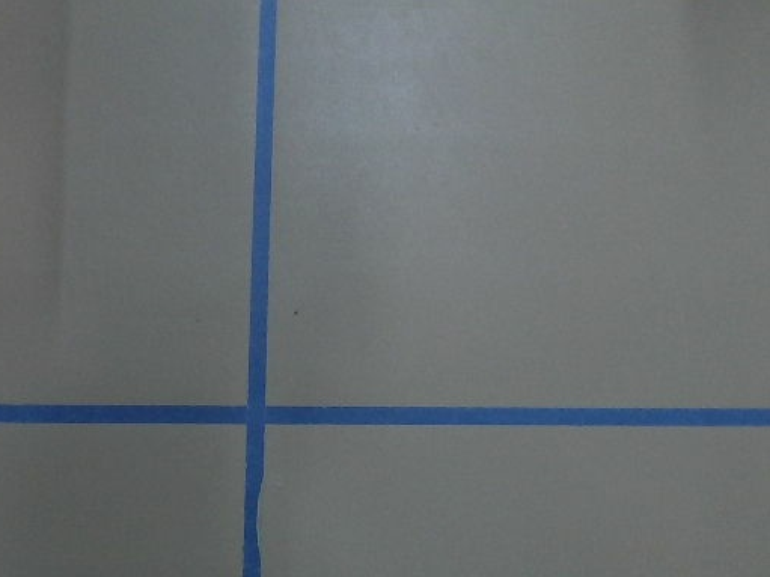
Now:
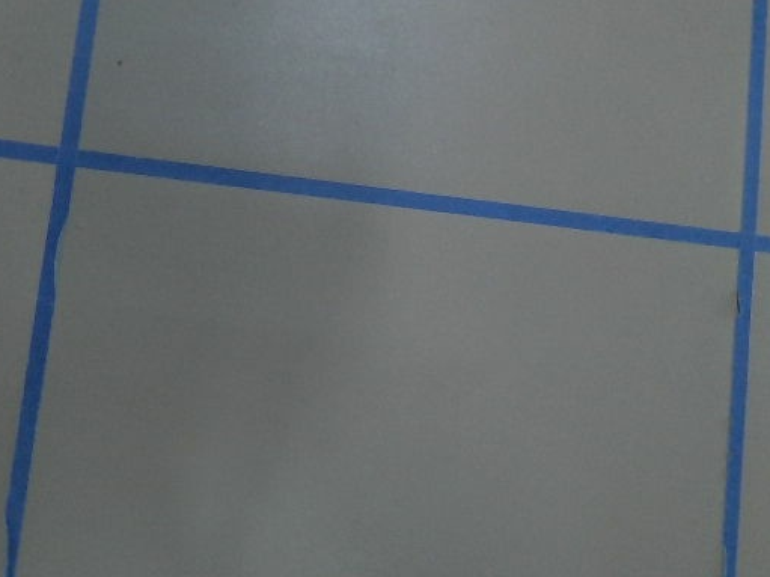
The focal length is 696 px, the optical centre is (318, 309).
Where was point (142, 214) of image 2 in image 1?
[336, 465]
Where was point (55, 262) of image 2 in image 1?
[256, 527]
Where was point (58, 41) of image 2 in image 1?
[234, 299]
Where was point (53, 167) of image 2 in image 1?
[244, 427]
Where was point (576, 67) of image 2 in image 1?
[753, 252]
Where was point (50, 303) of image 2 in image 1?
[256, 570]
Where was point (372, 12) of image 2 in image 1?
[538, 226]
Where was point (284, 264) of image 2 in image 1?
[484, 500]
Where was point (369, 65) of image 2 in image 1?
[543, 280]
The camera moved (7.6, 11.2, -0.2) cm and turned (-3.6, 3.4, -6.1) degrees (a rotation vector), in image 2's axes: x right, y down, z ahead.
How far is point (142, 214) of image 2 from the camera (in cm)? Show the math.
Match in image 1: (336, 465)
Lens distortion: small
With the camera's turn undone = (336, 465) rotated by (3.6, -3.4, 6.1) degrees = (281, 419)
Disparity in y = 419 - 214 = 205 px
Pixels from centre = 419 - 309 = 110 px
Depth = (focal length × move down - pixels from centre × move ahead) / disparity = (696 × 11.2 - 110 × (-0.2)) / 205 = (7795.2 - (-22)) / 205 = 7817.2 / 205 = 38.1 cm
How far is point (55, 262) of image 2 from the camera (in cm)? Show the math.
Match in image 1: (256, 527)
Lens distortion: small
With the camera's turn undone = (256, 527) rotated by (3.6, -3.4, 6.1) degrees = (195, 472)
Disparity in y = 472 - 262 = 210 px
Pixels from centre = 472 - 309 = 163 px
Depth = (focal length × move down - pixels from centre × move ahead) / disparity = (696 × 11.2 - 163 × (-0.2)) / 210 = (7795.2 - (-32.6)) / 210 = 7827.8 / 210 = 37.3 cm
